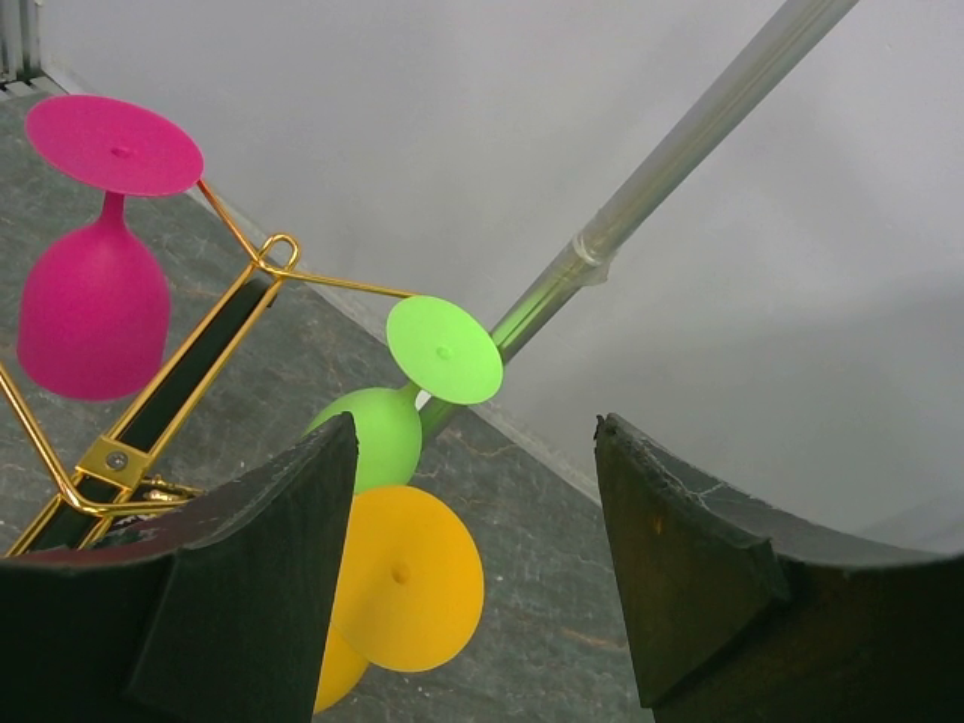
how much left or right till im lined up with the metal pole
right 12.1 cm
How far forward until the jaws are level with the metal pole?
15.3 cm
